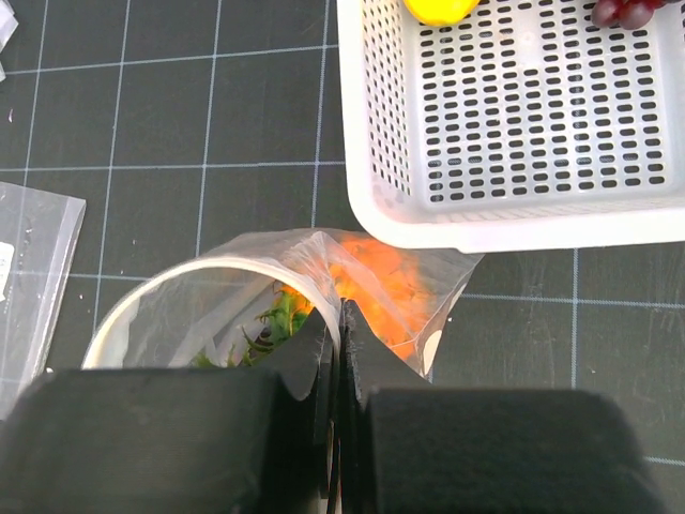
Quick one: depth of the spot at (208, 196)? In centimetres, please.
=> approx. 38.5cm
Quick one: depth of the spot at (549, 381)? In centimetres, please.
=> approx. 31.1cm
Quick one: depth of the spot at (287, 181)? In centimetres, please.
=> approx. 37.0cm
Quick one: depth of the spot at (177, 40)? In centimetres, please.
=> approx. 40.8cm
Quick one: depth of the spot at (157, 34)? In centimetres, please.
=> approx. 41.3cm
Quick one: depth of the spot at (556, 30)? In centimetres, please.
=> approx. 32.6cm
